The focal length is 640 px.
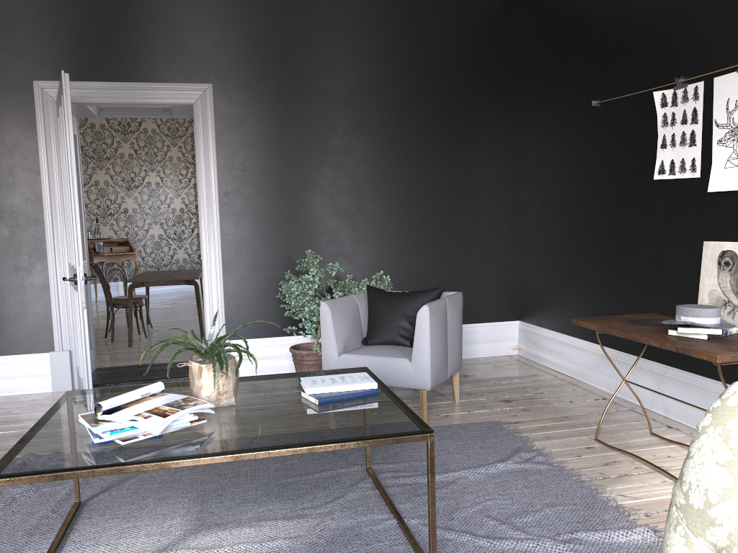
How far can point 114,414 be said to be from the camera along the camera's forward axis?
221 centimetres

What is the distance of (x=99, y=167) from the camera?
12.5 metres

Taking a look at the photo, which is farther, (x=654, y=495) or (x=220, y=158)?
(x=220, y=158)

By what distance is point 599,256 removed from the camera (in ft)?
15.9

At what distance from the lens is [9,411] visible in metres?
4.76

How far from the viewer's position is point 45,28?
5099 millimetres

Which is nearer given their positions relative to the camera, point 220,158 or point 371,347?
point 371,347

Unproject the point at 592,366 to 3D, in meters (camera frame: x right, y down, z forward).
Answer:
(1.74, 0.61, 4.99)

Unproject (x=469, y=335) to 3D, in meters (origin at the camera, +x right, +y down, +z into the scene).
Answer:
(0.96, 0.45, 6.12)

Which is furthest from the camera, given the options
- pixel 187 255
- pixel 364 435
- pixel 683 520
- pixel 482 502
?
pixel 187 255

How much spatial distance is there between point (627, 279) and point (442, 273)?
1.88m

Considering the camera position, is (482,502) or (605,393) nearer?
(482,502)

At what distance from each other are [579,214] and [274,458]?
10.1ft

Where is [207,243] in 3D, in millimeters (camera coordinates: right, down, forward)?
(-1391, -393, 5517)

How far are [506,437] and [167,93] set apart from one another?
3.87m

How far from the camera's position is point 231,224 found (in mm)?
5556

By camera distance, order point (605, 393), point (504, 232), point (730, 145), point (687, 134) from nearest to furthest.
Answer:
point (730, 145)
point (687, 134)
point (605, 393)
point (504, 232)

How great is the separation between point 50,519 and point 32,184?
322 cm

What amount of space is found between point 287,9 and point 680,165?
3464 mm

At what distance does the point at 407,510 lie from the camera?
114 inches

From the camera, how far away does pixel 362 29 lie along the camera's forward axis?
18.5 feet

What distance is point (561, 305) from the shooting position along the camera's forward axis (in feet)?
17.9

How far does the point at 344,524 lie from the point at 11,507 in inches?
64.0
